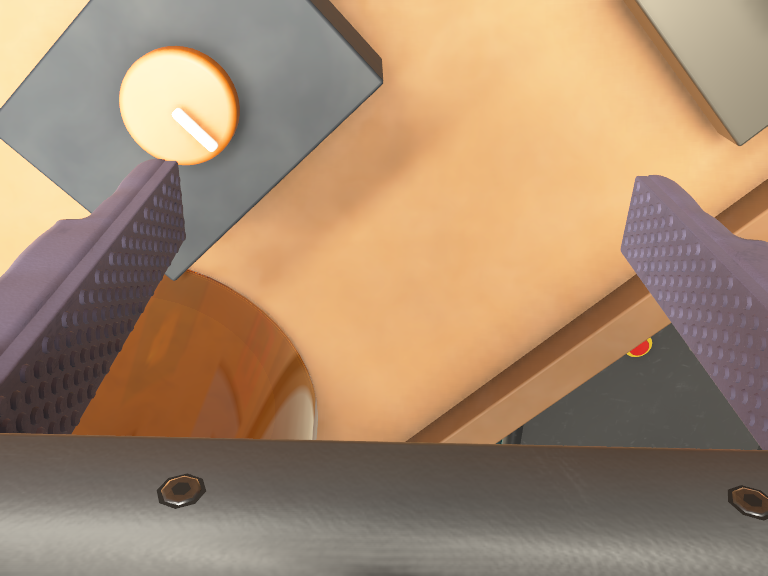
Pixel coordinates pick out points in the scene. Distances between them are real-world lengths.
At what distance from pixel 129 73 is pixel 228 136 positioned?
0.052m

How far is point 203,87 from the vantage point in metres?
0.334

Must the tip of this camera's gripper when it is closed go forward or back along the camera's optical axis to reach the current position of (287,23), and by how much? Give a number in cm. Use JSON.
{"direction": "forward", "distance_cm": 12.5}

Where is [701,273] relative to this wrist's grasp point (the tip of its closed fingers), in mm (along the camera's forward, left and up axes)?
(-46, -65, -20)

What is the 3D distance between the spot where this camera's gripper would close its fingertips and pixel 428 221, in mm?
272

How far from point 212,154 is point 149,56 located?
0.052 meters

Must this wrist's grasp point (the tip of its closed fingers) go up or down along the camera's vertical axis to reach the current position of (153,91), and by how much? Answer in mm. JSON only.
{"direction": "up", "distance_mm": 69}

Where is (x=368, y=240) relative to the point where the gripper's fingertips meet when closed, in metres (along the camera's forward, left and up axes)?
(0.276, 0.017, 0.009)

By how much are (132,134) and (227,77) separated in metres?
0.054

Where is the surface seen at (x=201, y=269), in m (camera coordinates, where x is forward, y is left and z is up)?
(0.491, 0.126, 0.013)

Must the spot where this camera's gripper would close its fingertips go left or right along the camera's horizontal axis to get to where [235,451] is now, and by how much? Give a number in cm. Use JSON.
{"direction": "left", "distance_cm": 2.3}

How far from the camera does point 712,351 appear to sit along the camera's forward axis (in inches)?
6.11

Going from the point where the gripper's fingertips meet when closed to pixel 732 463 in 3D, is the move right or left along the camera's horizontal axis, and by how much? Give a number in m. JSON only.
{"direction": "right", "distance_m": 0.032}

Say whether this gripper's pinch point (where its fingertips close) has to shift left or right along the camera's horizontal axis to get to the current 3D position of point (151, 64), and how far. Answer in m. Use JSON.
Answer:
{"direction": "left", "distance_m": 0.114}

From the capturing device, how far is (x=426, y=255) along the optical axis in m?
0.489

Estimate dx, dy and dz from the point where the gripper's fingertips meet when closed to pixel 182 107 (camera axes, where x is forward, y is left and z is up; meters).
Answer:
(0.132, 0.102, 0.062)

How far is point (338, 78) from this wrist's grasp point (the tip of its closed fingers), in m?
0.160

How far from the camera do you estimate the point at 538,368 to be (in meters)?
0.503

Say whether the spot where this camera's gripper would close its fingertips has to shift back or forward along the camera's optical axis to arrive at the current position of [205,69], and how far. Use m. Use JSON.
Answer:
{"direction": "forward", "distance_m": 0.124}

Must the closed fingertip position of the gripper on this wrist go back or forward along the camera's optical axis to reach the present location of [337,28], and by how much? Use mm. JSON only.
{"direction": "forward", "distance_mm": 131}
